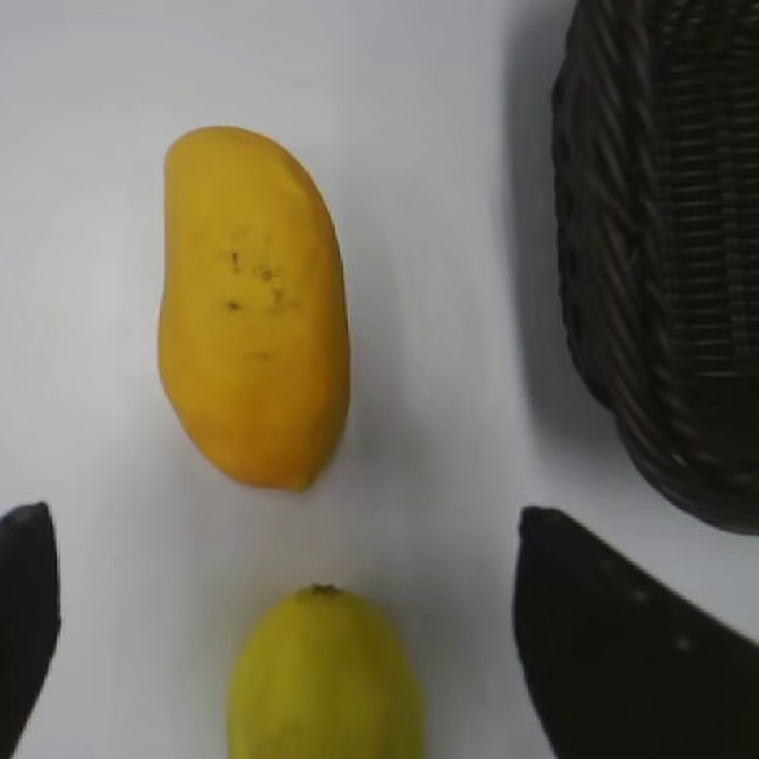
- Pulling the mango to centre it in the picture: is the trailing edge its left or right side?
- left
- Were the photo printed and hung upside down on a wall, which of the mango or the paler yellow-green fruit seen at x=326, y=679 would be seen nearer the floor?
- the mango
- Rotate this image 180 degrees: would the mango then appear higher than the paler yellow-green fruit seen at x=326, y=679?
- no
